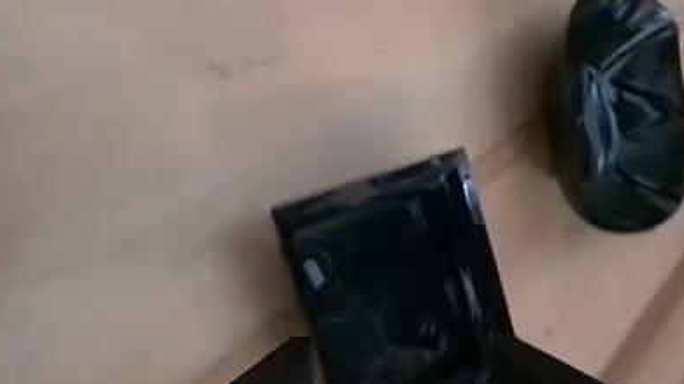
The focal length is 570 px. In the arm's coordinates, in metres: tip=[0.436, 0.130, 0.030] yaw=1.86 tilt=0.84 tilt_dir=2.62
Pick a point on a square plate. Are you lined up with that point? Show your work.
Square plate: pixel (386, 241)
Spot straight below the gripper: (346, 356)
Error right in the picture ≈ 0.011 m
Error up in the picture ≈ 0.027 m
Picture right, in the arm's axes = (cos(yaw), sin(yaw)) = (cos(1.86), sin(1.86)) = (-0.285, 0.958)
Picture up, in the arm's axes = (-sin(yaw), cos(yaw)) = (-0.958, -0.285)
Move = error right · picture right + error up · picture up = 0.011 · (-0.285, 0.958) + 0.027 · (-0.958, -0.285) = (-0.029, 0.003) m
New position = tip + move = (0.436, 0.130) + (-0.029, 0.003) = (0.407, 0.133) m
Distance to move = √((-0.029)² + 0.003²) = 0.029 m
Lined up (within 0.02 m)? 0.029 ≥ 0.02, so no
